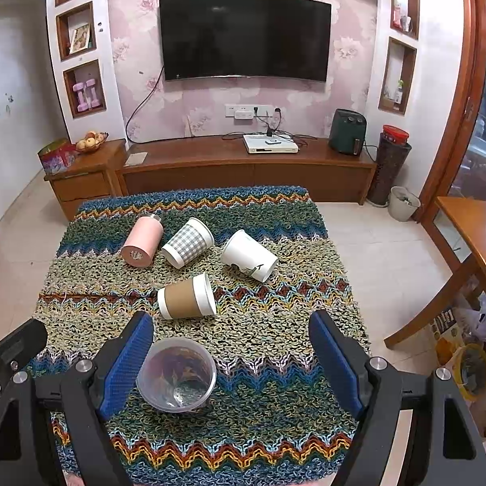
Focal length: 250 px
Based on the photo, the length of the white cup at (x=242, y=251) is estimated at 9.2cm.
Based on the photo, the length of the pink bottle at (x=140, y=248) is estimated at 11.5cm.
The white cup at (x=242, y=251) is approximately 5.9cm in width.
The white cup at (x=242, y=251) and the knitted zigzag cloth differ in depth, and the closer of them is the knitted zigzag cloth.
